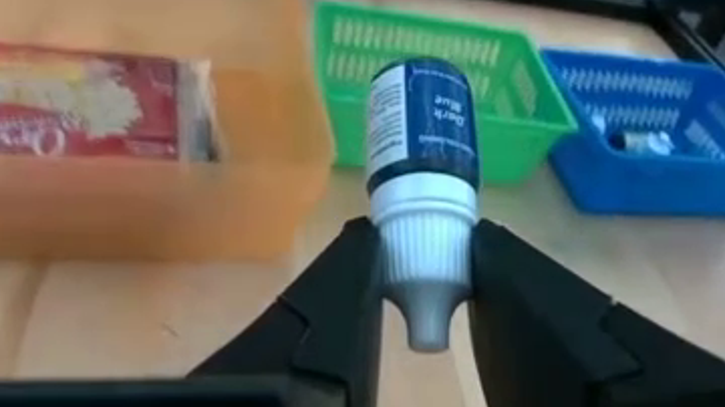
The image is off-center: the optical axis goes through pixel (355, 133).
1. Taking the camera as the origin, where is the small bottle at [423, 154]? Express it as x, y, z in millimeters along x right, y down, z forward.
(11, 3, 105)
